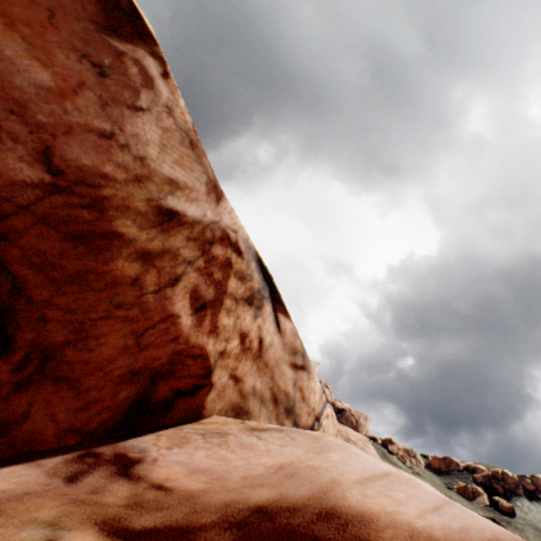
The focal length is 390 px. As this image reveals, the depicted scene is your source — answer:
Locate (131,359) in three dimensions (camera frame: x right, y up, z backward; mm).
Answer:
(-2117, -1402, -6334)

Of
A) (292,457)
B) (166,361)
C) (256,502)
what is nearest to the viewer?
(256,502)

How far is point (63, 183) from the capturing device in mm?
5918

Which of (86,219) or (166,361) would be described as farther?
(166,361)

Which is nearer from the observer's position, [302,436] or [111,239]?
[302,436]

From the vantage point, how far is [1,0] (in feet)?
22.4

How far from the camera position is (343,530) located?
3.17 metres

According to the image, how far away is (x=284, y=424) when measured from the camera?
8.14 meters

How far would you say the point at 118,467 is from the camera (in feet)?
16.6

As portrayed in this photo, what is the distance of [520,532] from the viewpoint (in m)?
68.8

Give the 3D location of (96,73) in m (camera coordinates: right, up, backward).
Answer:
(-2.74, 3.14, -6.99)

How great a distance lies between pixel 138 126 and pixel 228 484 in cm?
573

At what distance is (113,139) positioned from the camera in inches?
262

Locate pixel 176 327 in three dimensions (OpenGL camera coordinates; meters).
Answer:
(-1.52, -0.97, -6.76)

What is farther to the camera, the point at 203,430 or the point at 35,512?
the point at 203,430

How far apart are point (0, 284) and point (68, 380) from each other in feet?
5.06

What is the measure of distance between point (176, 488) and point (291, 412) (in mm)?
4314

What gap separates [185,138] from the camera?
7587mm

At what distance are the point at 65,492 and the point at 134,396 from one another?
1.88m

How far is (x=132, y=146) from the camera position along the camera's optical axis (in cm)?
683

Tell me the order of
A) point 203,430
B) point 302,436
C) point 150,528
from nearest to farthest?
point 150,528 < point 302,436 < point 203,430

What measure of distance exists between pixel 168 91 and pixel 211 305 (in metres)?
3.98

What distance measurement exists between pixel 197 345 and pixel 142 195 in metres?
2.60
